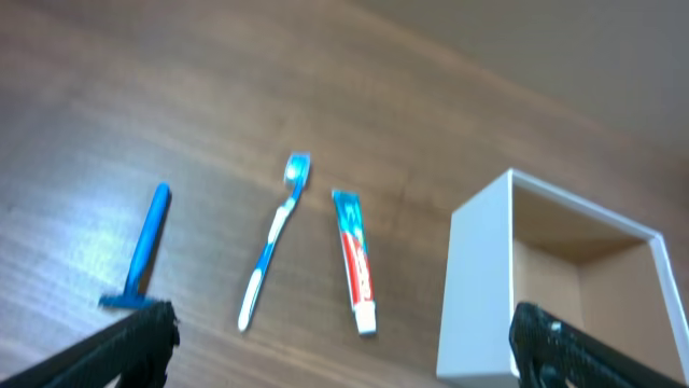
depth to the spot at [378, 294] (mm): 347
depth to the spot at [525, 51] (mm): 545
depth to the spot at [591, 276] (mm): 413
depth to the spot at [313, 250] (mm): 349
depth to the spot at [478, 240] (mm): 342
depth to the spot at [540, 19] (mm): 503
